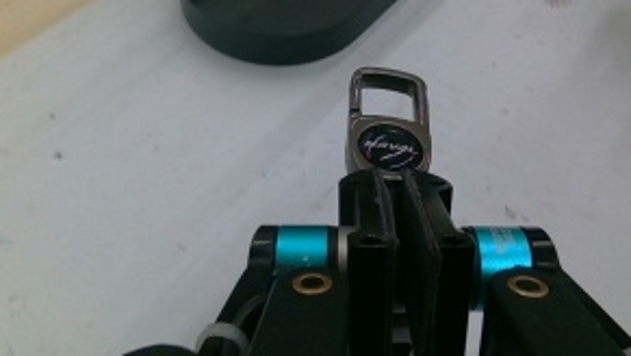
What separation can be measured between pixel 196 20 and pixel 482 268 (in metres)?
0.31

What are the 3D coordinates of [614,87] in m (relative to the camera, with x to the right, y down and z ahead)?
(0.232, -0.070, 0.349)

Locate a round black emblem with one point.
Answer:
(389, 137)

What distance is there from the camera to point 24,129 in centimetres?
30.9

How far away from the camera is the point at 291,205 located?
0.29 metres

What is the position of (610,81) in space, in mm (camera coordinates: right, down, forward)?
(230, -75, 352)

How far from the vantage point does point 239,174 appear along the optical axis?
0.973ft

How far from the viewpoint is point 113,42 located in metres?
0.35

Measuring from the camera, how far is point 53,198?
284mm

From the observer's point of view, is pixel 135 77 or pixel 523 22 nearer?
pixel 135 77

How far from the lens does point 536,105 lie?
33.6cm

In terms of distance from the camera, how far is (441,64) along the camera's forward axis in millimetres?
353

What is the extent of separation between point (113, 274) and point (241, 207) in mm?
78

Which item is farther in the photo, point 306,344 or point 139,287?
point 139,287

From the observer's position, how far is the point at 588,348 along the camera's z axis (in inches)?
2.21

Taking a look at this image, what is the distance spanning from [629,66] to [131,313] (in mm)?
400

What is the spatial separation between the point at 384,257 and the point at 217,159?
0.23 meters

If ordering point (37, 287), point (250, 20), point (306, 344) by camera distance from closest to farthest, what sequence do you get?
point (306, 344) < point (37, 287) < point (250, 20)
